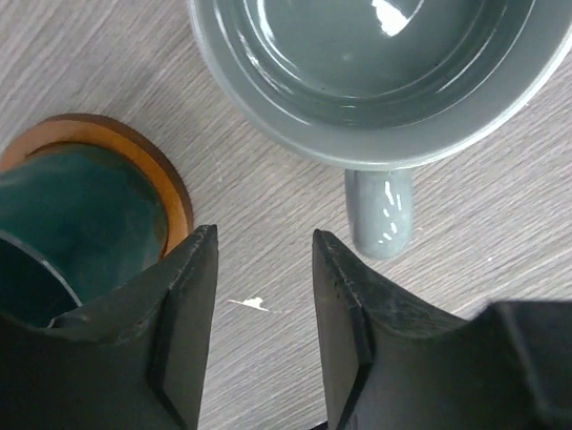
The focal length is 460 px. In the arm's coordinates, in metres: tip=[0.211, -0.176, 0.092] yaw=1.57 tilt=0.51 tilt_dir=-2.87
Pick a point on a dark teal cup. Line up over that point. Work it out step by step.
Dark teal cup: at (24, 241)
Where the gripper would land: (289, 156)
Gap right in the image: about -0.078 m
Gap up in the image: about -0.002 m
Image right, in the arm's axes = (cos(yaw), sin(yaw)) = (cos(1.57), sin(1.57)) = (0.001, 1.000)
Image up, in the arm's axes = (-sin(yaw), cos(yaw)) = (-1.000, 0.001)
Move = gap right * image right + gap up * image up = -0.078 * (0.001, 1.000) + (-0.002) * (-1.000, 0.001) = (0.002, -0.078) m
Goal = tip + move = (0.211, -0.176) + (0.002, -0.078) = (0.213, -0.254) m
Length of the move = sqrt(0.002^2 + (-0.078)^2) = 0.078 m
Lined up before moving (within 0.02 m)? 0.078 >= 0.02, so no
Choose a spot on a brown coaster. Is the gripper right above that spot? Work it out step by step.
Brown coaster: at (141, 151)
Where the gripper would land: (289, 156)
Gap right in the image: about -0.072 m
Gap up in the image: about 0.002 m
Image right, in the arm's axes = (cos(yaw), sin(yaw)) = (cos(1.57), sin(1.57)) = (0.001, 1.000)
Image up, in the arm's axes = (-sin(yaw), cos(yaw)) = (-1.000, 0.001)
Move = gap right * image right + gap up * image up = -0.072 * (0.001, 1.000) + 0.002 * (-1.000, 0.001) = (-0.002, -0.072) m
Goal = tip + move = (0.211, -0.176) + (-0.002, -0.072) = (0.209, -0.248) m
Length of the move = sqrt((-0.002)^2 + (-0.072)^2) = 0.072 m
Lined up (within 0.02 m)? 0.072 >= 0.02, so no
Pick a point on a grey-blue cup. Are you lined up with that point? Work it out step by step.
Grey-blue cup: at (393, 31)
Where the gripper would land: (289, 156)
Gap right in the image: about 0.044 m
Gap up in the image: about 0.059 m
Image right, in the arm's axes = (cos(yaw), sin(yaw)) = (cos(1.57), sin(1.57)) = (0.001, 1.000)
Image up, in the arm's axes = (-sin(yaw), cos(yaw)) = (-1.000, 0.001)
Move = gap right * image right + gap up * image up = 0.044 * (0.001, 1.000) + 0.059 * (-1.000, 0.001) = (-0.059, 0.044) m
Goal = tip + move = (0.211, -0.176) + (-0.059, 0.044) = (0.152, -0.132) m
Length of the move = sqrt((-0.059)^2 + 0.044^2) = 0.074 m
Lined up (within 0.02 m)? 0.074 >= 0.02, so no
